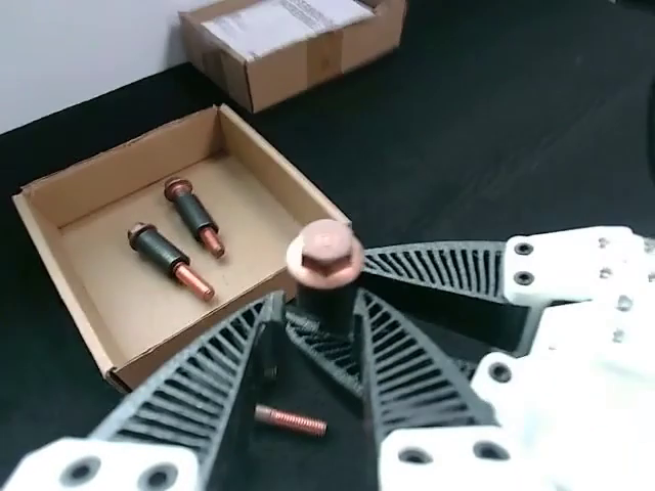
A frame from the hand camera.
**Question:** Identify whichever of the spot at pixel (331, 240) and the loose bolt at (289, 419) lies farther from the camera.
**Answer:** The loose bolt at (289, 419)

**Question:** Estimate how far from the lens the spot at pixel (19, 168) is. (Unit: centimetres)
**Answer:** Approximately 41.1 centimetres

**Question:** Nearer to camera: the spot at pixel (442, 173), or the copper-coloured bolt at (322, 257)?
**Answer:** The copper-coloured bolt at (322, 257)

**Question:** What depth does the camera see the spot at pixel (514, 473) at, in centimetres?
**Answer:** Approximately 6.9 centimetres

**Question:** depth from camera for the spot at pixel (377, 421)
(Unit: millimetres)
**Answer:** Approximately 82 millimetres

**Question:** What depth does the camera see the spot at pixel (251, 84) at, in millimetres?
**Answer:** Approximately 428 millimetres

